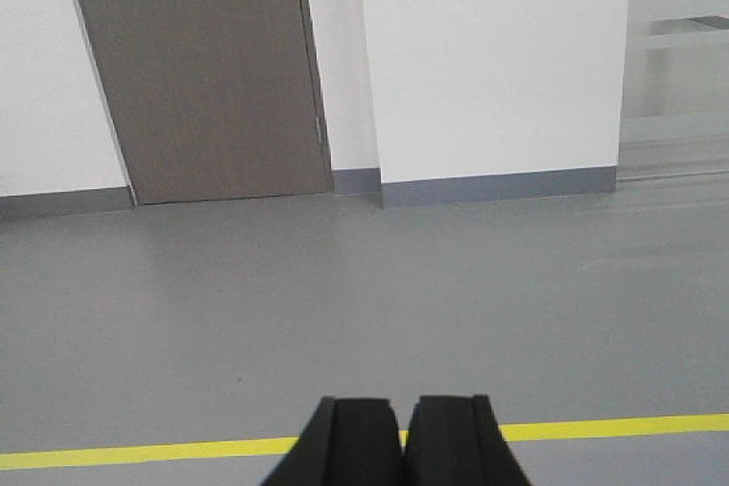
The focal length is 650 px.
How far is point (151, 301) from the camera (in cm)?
212.3
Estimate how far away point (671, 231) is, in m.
2.230
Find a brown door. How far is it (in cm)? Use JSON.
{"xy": [212, 95], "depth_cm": 272.4}
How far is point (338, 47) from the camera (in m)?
2.626
